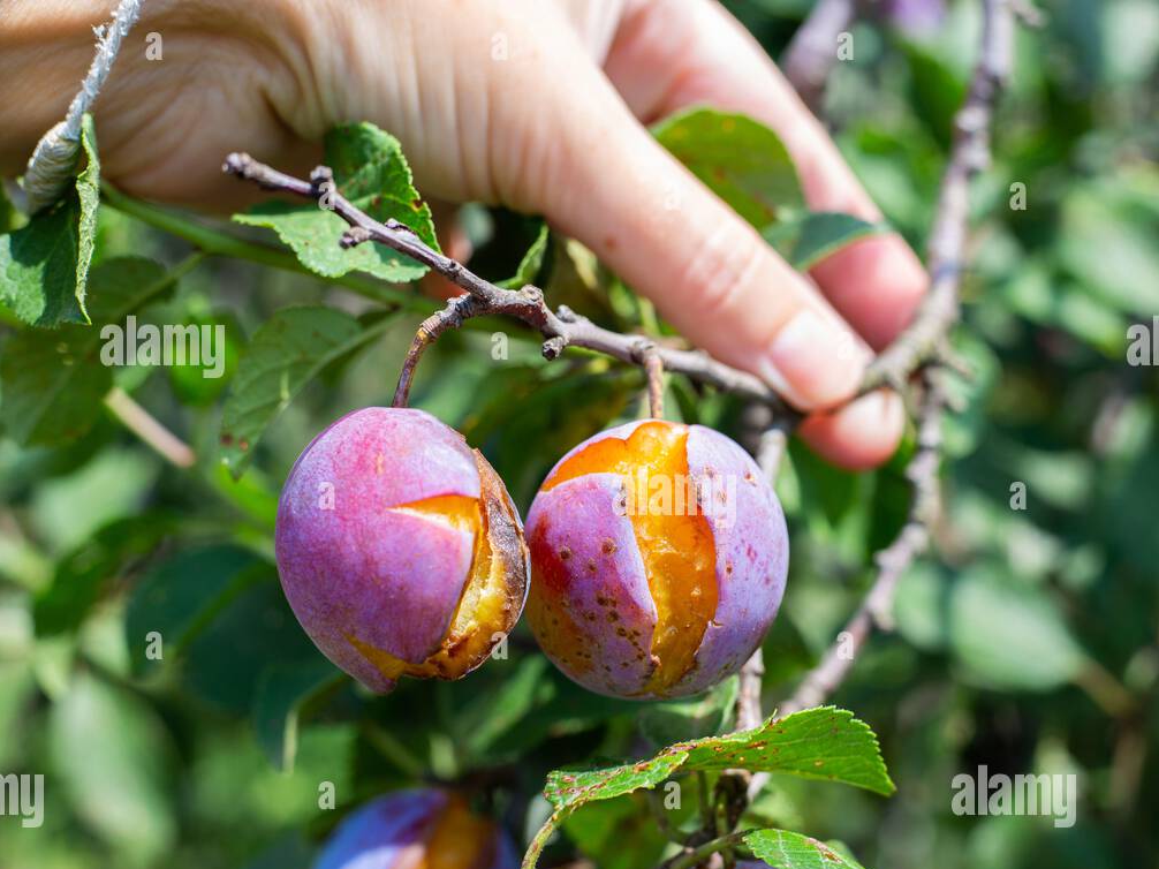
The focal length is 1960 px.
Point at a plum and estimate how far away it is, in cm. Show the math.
Position in the image: (400, 549)
Endpoints: (349, 414), (448, 678)
Size in pixels = √((448 - 349)² + (678 - 414)²) = 282 px
Physical size ≈ 4.4 cm
Depth = focal length × physical size / size in pixels = 1960 × 4.4 / 282 = 30.6 cm
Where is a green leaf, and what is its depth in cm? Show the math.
Position in the image: (750, 748)
Endpoints: (544, 787), (873, 742)
Size in pixels = √((873 - 544)² + (787 - 742)²) = 332 px
Physical size ≈ 5.5 cm
Depth = focal length × physical size / size in pixels = 1960 × 5.5 / 332 = 32.5 cm
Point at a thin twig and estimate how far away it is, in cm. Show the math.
Position in the image: (498, 297)
Endpoints: (224, 167), (780, 405)
Size in pixels = √((780 - 224)² + (405 - 167)²) = 605 px
Physical size ≈ 9.7 cm
Depth = focal length × physical size / size in pixels = 1960 × 9.7 / 605 = 31.4 cm
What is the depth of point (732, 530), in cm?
32.5
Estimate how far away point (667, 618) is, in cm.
32.6
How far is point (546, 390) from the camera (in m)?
0.403
